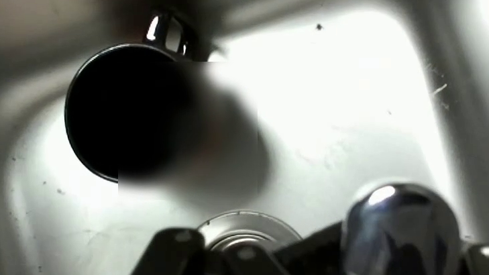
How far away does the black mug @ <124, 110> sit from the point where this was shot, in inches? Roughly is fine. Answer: Roughly 12 inches
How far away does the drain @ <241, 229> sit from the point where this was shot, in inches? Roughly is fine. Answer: Roughly 16 inches
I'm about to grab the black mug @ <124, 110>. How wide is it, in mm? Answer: Roughly 70 millimetres
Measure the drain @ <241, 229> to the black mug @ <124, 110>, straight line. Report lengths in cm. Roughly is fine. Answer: Roughly 14 centimetres
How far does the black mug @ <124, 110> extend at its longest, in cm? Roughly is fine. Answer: Roughly 12 centimetres
